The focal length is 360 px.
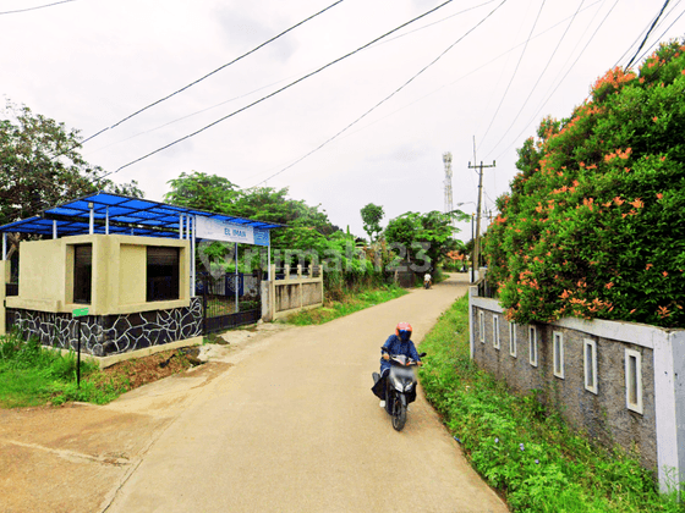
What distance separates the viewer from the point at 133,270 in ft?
26.0

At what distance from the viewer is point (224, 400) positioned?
6.23m

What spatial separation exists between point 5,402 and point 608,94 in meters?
11.0

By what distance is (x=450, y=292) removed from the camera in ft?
92.3

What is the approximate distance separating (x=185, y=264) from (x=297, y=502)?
7079 mm

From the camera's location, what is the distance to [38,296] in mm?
8423

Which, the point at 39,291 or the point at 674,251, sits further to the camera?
the point at 39,291

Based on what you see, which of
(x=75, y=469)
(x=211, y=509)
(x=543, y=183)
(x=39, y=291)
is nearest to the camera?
(x=211, y=509)

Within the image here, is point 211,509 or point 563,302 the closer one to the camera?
point 211,509

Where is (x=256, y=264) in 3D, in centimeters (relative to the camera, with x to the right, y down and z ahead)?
(-470, 44, 1912)

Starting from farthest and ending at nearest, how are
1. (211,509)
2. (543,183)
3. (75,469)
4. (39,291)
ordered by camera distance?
1. (39,291)
2. (543,183)
3. (75,469)
4. (211,509)

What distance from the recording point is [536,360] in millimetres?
5564

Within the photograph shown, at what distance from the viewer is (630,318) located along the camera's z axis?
4180mm

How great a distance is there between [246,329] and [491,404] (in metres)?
8.87

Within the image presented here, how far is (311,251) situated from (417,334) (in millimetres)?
9538

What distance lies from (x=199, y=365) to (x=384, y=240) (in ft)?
83.7

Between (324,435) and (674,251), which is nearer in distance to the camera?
(674,251)

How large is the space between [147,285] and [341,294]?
13.0m

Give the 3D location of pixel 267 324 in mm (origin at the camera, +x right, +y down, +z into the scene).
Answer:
(-2914, 2594, 13587)

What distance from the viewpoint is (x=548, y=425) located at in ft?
16.1

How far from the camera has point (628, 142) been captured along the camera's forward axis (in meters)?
4.64

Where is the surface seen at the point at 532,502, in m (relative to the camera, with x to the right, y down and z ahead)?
(1.65, 2.16, 3.31)

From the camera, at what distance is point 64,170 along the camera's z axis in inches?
676
